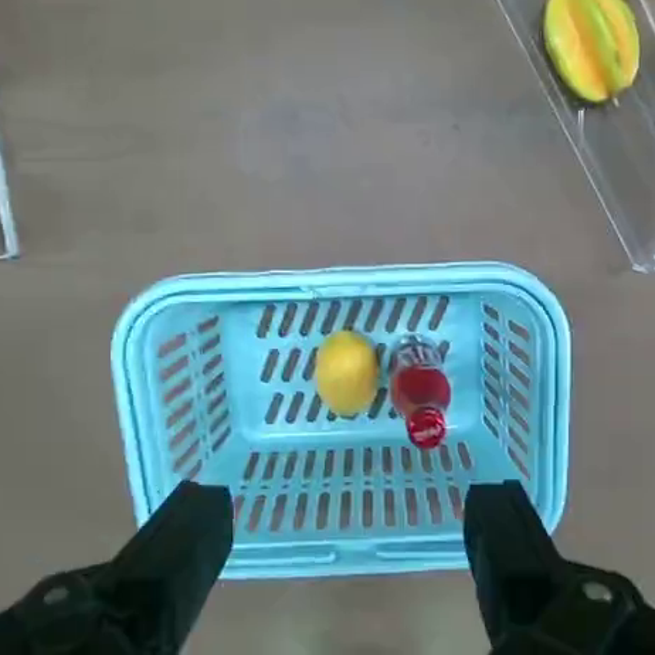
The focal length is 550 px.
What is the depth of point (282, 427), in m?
0.582
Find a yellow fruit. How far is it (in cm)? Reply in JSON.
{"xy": [346, 357], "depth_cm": 51.2}
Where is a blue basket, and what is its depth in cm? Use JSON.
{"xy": [214, 350], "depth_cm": 52.5}
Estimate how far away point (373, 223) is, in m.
0.541
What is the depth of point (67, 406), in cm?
57.5
